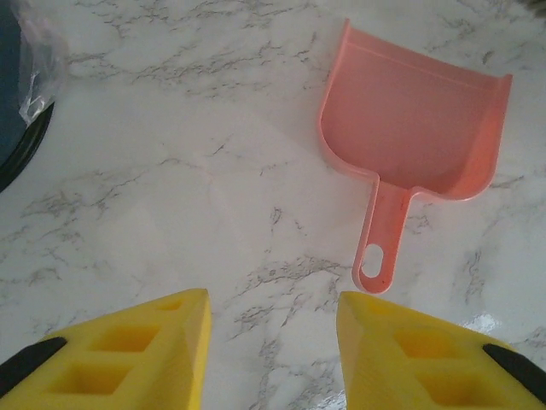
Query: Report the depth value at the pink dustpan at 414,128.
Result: 27.3 centimetres
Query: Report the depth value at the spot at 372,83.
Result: 27.7 centimetres
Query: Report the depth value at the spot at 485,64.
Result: 28.1 centimetres
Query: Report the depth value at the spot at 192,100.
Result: 27.7 centimetres
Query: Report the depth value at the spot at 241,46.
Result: 28.2 centimetres
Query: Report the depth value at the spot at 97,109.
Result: 27.6 centimetres
